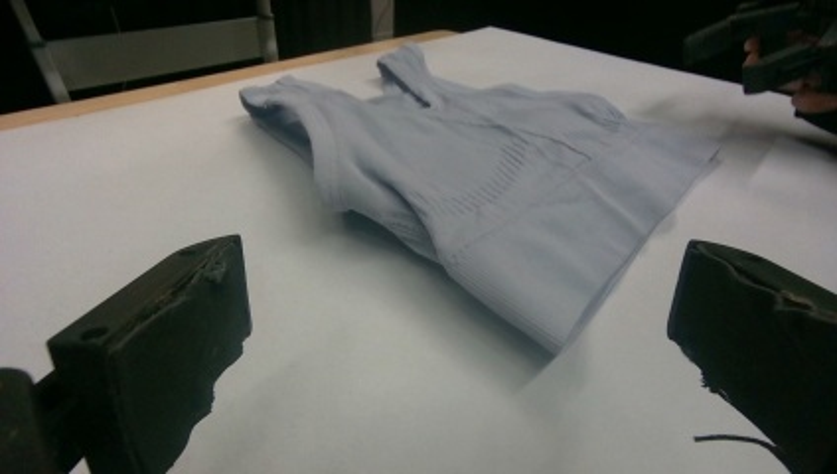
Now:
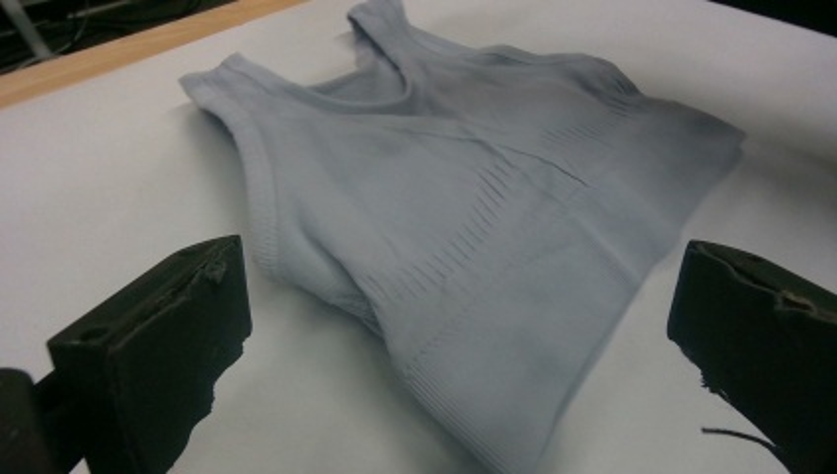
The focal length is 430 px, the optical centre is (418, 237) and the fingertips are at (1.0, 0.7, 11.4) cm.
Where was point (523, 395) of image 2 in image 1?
[554, 289]
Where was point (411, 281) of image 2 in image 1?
[450, 205]
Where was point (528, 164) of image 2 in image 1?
[541, 143]
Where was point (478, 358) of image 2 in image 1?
[513, 258]
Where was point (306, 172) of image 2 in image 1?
[359, 132]
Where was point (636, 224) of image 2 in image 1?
[637, 193]
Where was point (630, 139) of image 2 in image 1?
[624, 142]
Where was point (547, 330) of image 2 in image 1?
[569, 253]
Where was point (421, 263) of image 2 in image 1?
[457, 197]
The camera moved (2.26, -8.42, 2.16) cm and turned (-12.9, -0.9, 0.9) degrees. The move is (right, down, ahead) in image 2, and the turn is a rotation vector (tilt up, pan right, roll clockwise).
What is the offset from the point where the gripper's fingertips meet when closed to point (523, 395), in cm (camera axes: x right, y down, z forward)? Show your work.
In image 1: (554, 289)
Lens distortion: small
Corrected for the turn = (554, 289) rotated by (12.9, 0.9, -0.9) degrees = (561, 190)
Disparity in y = 190 - 395 = -205 px
Pixels from centre = 190 - 237 = -47 px
Depth = (focal length * move down - pixels from centre * move ahead) / disparity = (430 * (-8.42) - (-47) * 2.16) / (-205) = (-3620.6 - (-101.52)) / (-205) = -3519.08 / (-205) = 17.2 cm
Right of the camera = (x - centre x) * depth / focal length = (523 - 418) * 17.2 / 430 = 4.2 cm
Down from the camera = (y - centre y) * depth / focal length = (395 - 237) * 17.2 / 430 = 6.3 cm
Offset = (right, down, depth) - fingertips = (4.2, 6.3, 17.2) - (1.0, 0.7, 11.4) = (3.2, 5.6, 5.8) cm
Would the fingertips close on that exact spot? no
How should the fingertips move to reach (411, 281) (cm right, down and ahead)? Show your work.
In image 1: (450, 205)
Lens distortion: small
Corrected for the turn = (450, 205) rotated by (12.9, 0.9, -0.9) degrees = (457, 104)
Disparity in y = 104 - 281 = -177 px
Pixels from centre = 104 - 237 = -133 px
Depth = (focal length * move down - pixels from centre * move ahead) / disparity = (430 * (-8.42) - (-133) * 2.16) / (-177) = (-3620.6 - (-287.28)) / (-177) = -3333.32 / (-177) = 18.8 cm
Right of the camera = (x - centre x) * depth / focal length = (411 - 418) * 18.8 / 430 = -0.3 cm
Down from the camera = (y - centre y) * depth / focal length = (281 - 237) * 18.8 / 430 = 1.9 cm
Offset = (right, down, depth) - fingertips = (-0.3, 1.9, 18.8) - (1.0, 0.7, 11.4) = (-1.3, 1.2, 7.4) cm
Would the fingertips close on that exact spot? no
